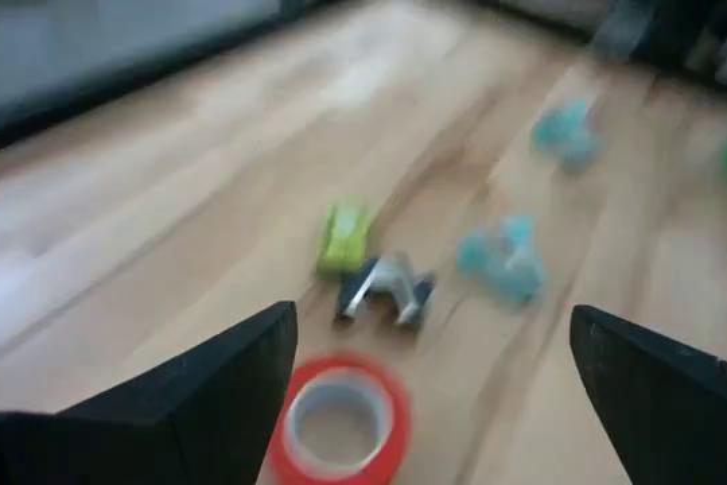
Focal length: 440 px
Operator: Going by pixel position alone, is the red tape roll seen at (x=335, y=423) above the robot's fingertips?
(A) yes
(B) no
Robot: B
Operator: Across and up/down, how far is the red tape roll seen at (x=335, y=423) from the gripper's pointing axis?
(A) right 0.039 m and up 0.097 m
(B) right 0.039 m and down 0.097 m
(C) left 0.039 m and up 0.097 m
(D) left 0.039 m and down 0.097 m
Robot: D
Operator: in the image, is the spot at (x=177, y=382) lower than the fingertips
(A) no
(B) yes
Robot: B
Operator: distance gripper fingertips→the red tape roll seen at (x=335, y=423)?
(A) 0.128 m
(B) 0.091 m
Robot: A
